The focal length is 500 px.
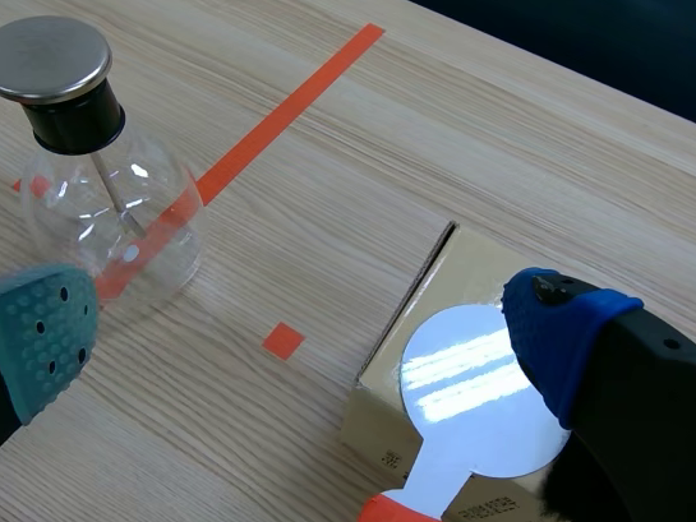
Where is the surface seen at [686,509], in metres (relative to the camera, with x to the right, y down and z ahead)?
(0.045, 0.033, 0.065)

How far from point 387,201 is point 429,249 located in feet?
0.17

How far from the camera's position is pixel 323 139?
1.336 feet

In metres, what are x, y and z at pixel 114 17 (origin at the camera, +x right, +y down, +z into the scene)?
(-0.220, -0.230, 0.473)

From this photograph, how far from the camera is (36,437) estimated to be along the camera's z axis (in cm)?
26.8

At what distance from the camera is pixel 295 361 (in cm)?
30.5

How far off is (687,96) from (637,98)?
4.2 cm

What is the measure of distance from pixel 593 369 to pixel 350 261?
0.27 meters

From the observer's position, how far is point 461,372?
203mm

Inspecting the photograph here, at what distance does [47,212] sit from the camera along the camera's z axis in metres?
0.25

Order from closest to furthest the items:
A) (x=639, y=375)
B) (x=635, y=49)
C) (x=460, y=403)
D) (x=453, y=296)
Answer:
1. (x=639, y=375)
2. (x=460, y=403)
3. (x=453, y=296)
4. (x=635, y=49)

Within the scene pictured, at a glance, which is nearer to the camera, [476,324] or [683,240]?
[476,324]

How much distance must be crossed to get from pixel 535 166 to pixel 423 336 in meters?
0.26

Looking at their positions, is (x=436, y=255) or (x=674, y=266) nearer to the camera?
(x=436, y=255)

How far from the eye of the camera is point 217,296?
0.32 metres

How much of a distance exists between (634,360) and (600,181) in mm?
379

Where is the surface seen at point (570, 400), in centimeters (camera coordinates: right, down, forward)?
(4.1, 2.6, 9.1)

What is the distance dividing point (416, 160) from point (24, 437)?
12.69 inches

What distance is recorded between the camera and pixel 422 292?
0.22 metres

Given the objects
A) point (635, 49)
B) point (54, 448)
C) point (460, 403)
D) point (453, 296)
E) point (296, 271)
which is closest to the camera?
point (460, 403)

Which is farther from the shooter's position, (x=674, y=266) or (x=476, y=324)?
(x=674, y=266)

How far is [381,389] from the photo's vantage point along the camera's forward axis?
198 millimetres

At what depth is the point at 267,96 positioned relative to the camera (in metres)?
0.43
